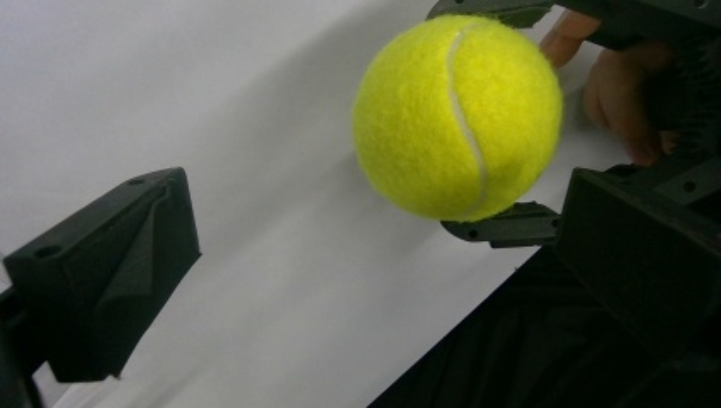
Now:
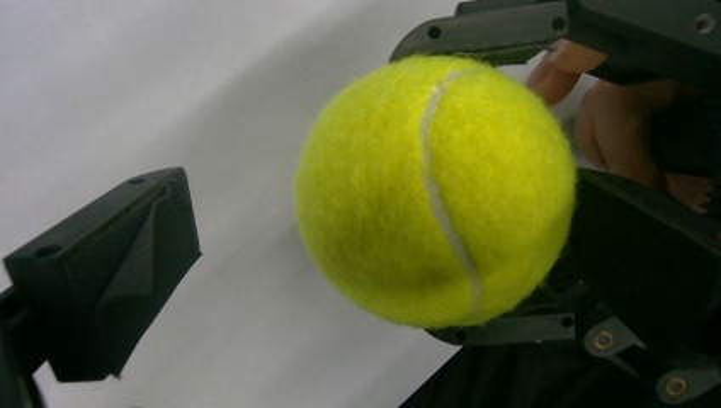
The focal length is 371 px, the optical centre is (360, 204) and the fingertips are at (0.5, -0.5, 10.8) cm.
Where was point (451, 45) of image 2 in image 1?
[472, 7]
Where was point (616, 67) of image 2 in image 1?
[610, 33]
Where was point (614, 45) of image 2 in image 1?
[602, 10]
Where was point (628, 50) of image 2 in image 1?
[613, 13]
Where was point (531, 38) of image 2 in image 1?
[532, 1]
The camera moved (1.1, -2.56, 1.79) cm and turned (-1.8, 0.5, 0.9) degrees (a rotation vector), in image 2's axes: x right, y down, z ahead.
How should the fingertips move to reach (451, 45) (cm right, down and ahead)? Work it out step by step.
Match in image 1: (472, 7)
Lens distortion: small
Corrected for the turn = (472, 7) rotated by (1.8, -0.5, -0.9) degrees = (467, -9)
Disparity in y = -9 - 45 = -54 px
Pixels from centre = -9 - 204 = -213 px
Depth = (focal length × move down - pixels from centre × move ahead) / disparity = (371 × (-2.56) - (-213) × 1.79) / (-54) = (-949.76 - (-381.27)) / (-54) = -568.49 / (-54) = 10.5 cm
Right of the camera = (x - centre x) × depth / focal length = (451 - 360) × 10.5 / 371 = 2.6 cm
Down from the camera = (y - centre y) × depth / focal length = (45 - 204) × 10.5 / 371 = -4.5 cm
From the fingertips = (right, down, depth) - fingertips = (2.6, -4.5, 10.5) - (0.5, -0.5, 10.8) = (2.1, -4.0, -0.3) cm
Between the fingers? no
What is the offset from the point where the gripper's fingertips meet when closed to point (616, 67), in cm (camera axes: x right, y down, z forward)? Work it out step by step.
Match in image 1: (610, 33)
Lens distortion: small
Corrected for the turn = (610, 33) rotated by (1.8, -0.5, -0.9) degrees = (606, 16)
Disparity in y = 16 - 67 = -51 px
Pixels from centre = 16 - 204 = -188 px
Depth = (focal length × move down - pixels from centre × move ahead) / disparity = (371 × (-2.56) - (-188) × 1.79) / (-51) = (-949.76 - (-336.52)) / (-51) = -613.24 / (-51) = 12.0 cm
Right of the camera = (x - centre x) × depth / focal length = (616 - 360) × 12.0 / 371 = 8.3 cm
Down from the camera = (y - centre y) × depth / focal length = (67 - 204) × 12.0 / 371 = -4.4 cm
From the fingertips = (right, down, depth) - fingertips = (8.3, -4.4, 12.0) - (0.5, -0.5, 10.8) = (7.8, -3.9, 1.2) cm
Between the fingers? no
